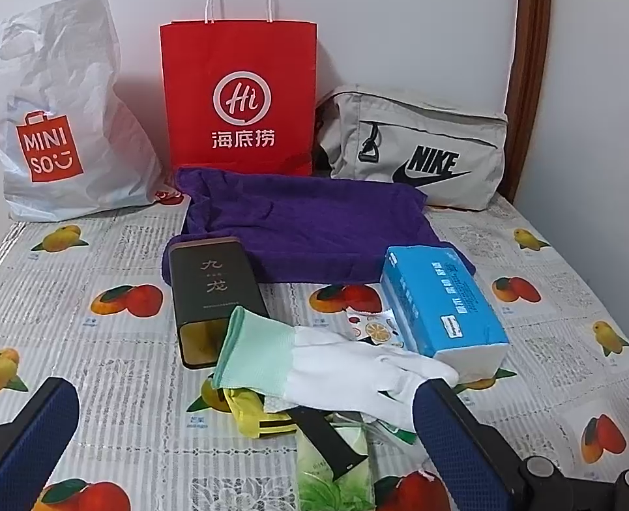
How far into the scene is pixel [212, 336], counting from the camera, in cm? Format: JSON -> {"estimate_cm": 34}
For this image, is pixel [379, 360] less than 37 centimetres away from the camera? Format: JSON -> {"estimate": true}
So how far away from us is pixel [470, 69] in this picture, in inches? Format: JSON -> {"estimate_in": 29}
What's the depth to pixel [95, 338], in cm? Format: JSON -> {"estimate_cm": 36}
